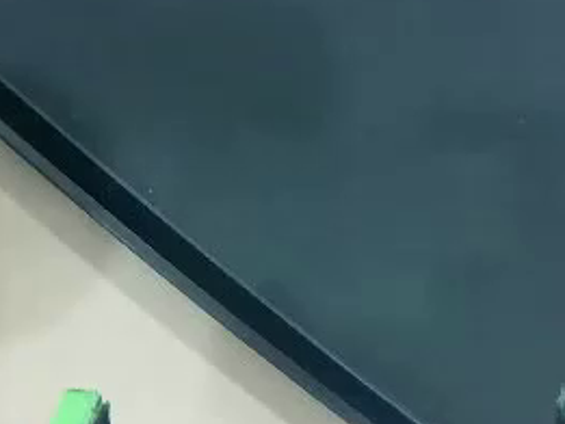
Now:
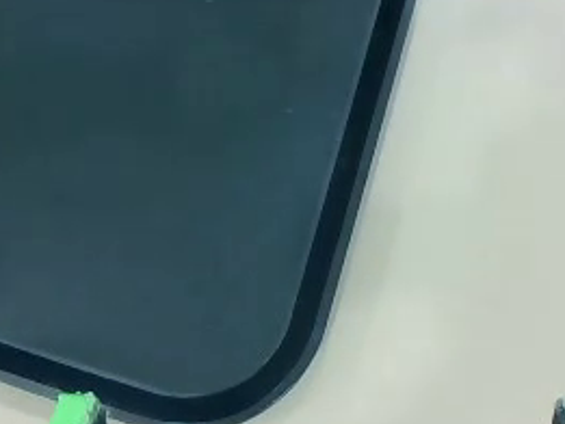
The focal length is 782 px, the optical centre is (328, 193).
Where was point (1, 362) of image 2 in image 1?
[303, 366]
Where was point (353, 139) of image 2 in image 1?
out of view
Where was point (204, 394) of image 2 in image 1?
out of view
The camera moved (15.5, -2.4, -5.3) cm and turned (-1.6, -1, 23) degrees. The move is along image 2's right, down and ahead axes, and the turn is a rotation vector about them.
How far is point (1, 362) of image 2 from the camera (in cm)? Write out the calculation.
Match in image 1: (303, 366)
Lens distortion: too large to triangulate
Depth ≈ 30.4 cm
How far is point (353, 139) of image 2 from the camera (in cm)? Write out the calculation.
Match in image 1: out of view, so can't triangulate
Depth ≈ 34.2 cm
